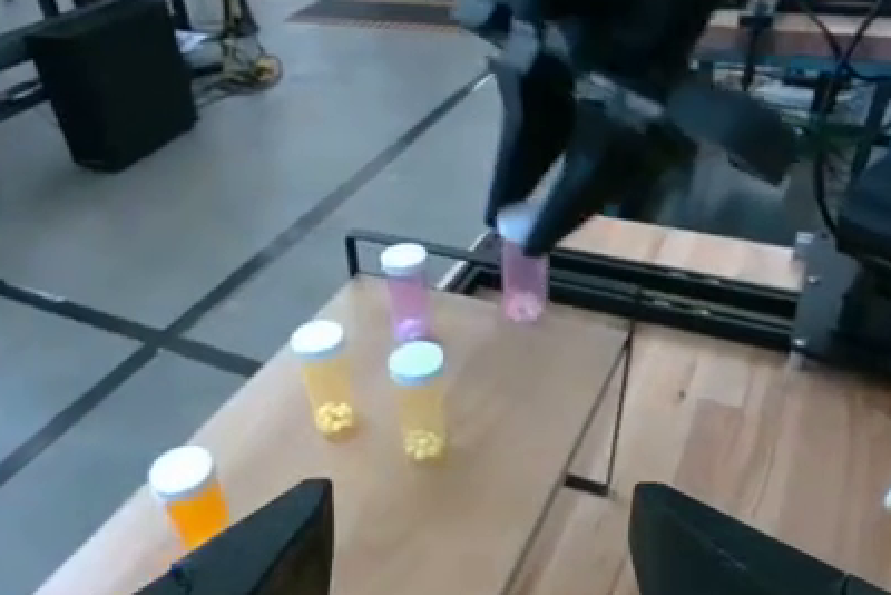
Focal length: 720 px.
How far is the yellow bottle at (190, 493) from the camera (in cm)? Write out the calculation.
Actual size ≈ 2.4 cm
Edge pixels: (165, 509), (215, 479)
Size in pixels = √((215 - 165)² + (509 - 479)²) = 58 px
Depth = focal length · actual size / size in pixels = 720 · 2.4 / 58 = 29.8 cm
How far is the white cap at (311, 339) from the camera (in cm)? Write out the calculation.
Actual size ≈ 2.7 cm
Edge pixels: (290, 342), (343, 336)
Size in pixels = √((343 - 290)² + (342 - 336)²) = 53 px
Depth = focal length · actual size / size in pixels = 720 · 2.7 / 53 = 36.7 cm
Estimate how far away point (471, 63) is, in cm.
392.0
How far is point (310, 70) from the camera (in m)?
4.04
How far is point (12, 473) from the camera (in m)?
1.83
